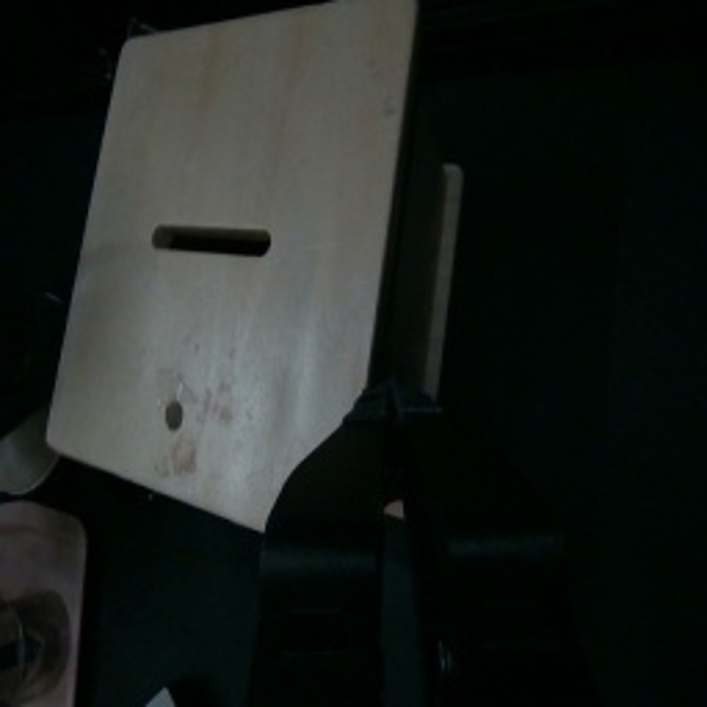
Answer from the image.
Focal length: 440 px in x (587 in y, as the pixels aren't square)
Pixel column 526, row 553 — depth? Roughly is fine. Use a full sentence.
The distance between the lens and pixel column 526, row 553 is 3 inches.
How far off is pixel column 260, row 680 from pixel column 550, row 567? Roughly is fine. Use a full sentence.
The estimated distance from pixel column 260, row 680 to pixel column 550, row 567 is 2 inches.
Camera-to-pixel column 330, row 509 range? Roughly is fine. Use a full sentence.
In camera coordinates, pixel column 330, row 509 has a depth of 3 inches.
What's the range from the camera to pixel column 302, row 661? Roughly is fine. Use a full sentence.
The depth of pixel column 302, row 661 is 3 inches.
Are the camera and pixel column 260, row 680 less than 5.3 inches apart? (Y/N)
Y
Pixel column 346, row 575 is how far from the camera? Roughly is fine. Use a full sentence.
Pixel column 346, row 575 has a depth from the camera of 3 inches.
